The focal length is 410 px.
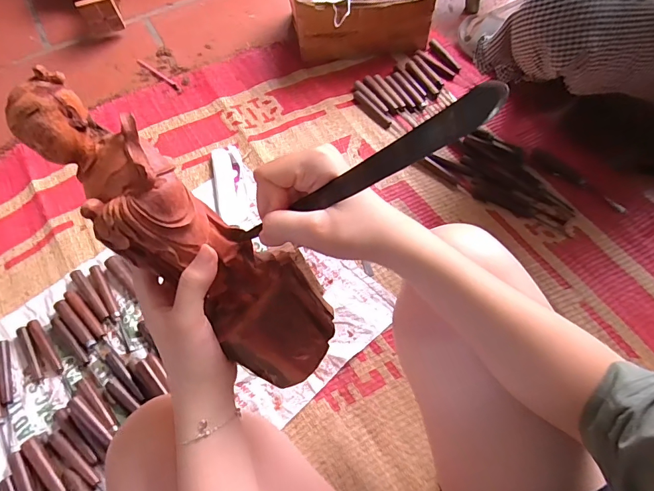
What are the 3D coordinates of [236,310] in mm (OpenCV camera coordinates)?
(-71, 50, 319)

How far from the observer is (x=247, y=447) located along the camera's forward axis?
314mm

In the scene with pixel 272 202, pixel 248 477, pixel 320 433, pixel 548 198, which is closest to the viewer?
pixel 272 202

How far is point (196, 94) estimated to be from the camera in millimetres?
973

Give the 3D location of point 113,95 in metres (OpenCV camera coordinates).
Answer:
(-0.521, -0.366, 0.995)

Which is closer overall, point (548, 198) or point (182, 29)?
point (548, 198)

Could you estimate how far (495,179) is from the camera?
82.1cm

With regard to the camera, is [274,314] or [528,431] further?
[528,431]

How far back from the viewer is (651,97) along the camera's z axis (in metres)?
0.766

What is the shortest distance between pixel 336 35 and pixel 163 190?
808 millimetres

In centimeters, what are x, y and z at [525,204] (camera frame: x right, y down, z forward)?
(38.9, -8.1, 80.1)

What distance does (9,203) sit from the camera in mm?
852

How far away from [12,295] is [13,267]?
60 millimetres

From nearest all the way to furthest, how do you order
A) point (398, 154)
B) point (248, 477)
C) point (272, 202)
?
point (398, 154)
point (272, 202)
point (248, 477)

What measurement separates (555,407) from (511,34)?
0.604 metres

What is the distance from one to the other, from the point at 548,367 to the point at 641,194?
0.743m

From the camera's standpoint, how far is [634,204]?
32.71 inches

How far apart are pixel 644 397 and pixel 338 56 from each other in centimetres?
94.3

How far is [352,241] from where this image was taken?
0.845 feet

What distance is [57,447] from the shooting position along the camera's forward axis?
2.035 ft

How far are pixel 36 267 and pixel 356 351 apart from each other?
24.75 inches

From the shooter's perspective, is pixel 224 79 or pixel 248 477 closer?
pixel 248 477

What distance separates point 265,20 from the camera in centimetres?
107.2
